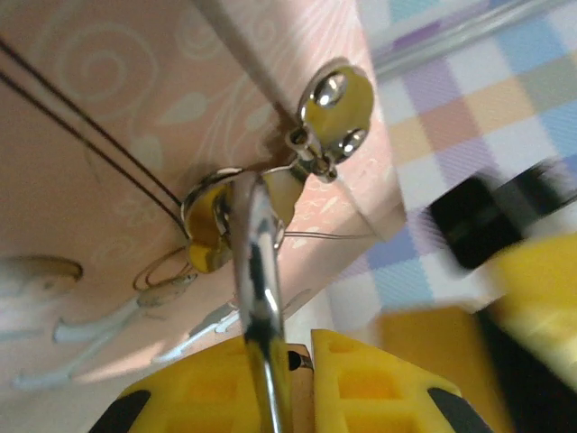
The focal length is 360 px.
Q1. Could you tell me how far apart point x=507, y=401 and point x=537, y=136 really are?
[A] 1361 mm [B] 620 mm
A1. [B] 620 mm

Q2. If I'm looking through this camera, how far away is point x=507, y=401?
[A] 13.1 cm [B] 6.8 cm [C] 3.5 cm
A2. [A] 13.1 cm

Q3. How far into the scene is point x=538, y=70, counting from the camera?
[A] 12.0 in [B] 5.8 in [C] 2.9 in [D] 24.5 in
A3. [D] 24.5 in

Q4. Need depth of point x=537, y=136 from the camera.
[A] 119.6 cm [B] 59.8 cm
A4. [B] 59.8 cm

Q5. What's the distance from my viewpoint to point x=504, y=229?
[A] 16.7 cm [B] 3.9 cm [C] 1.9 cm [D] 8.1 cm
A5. [A] 16.7 cm

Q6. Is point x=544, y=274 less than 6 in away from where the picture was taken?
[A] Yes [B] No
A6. [A] Yes

